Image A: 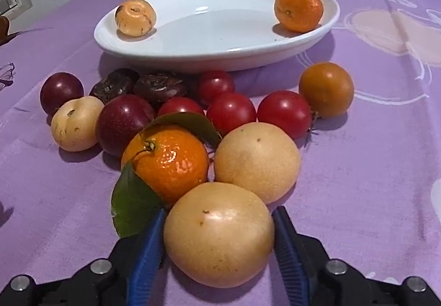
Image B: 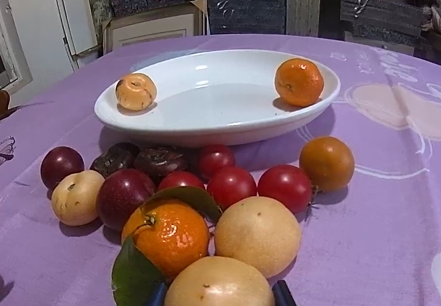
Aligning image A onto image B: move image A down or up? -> down
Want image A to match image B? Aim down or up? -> up
